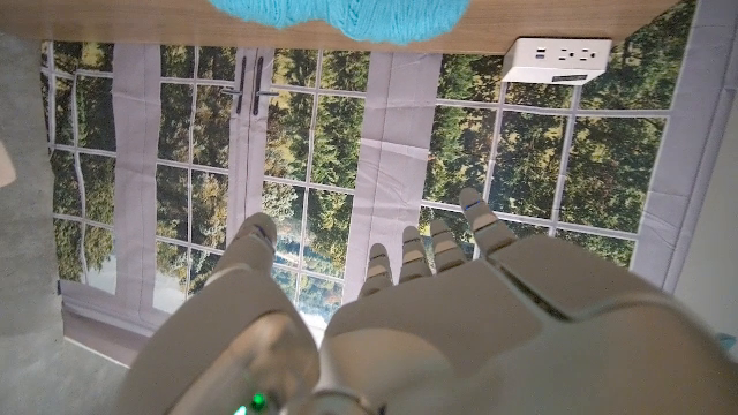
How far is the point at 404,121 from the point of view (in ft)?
1.821

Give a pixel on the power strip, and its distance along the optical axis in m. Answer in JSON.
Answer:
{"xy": [556, 58], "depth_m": 0.422}

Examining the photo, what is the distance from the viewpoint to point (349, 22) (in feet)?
0.854

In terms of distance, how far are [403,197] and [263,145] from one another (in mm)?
357

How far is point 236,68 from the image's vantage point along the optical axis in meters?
0.625

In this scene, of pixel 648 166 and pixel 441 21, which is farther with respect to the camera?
pixel 648 166

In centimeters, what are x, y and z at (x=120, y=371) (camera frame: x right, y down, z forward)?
(-108.9, 65.1, 115.1)

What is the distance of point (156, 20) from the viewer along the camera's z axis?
0.547 m

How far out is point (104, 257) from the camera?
790 millimetres

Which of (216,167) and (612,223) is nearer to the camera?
(612,223)

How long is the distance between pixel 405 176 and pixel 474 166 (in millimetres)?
142

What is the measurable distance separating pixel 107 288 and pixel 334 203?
0.796m

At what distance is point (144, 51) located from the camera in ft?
2.248

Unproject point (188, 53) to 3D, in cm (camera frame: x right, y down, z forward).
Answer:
(-44.8, -37.7, 65.6)

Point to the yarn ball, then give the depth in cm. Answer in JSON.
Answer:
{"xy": [340, 15], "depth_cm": 25.8}

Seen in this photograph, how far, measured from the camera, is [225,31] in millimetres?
554

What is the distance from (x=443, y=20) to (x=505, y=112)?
330mm

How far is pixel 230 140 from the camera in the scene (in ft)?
2.113

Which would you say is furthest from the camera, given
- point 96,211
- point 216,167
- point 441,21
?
point 96,211
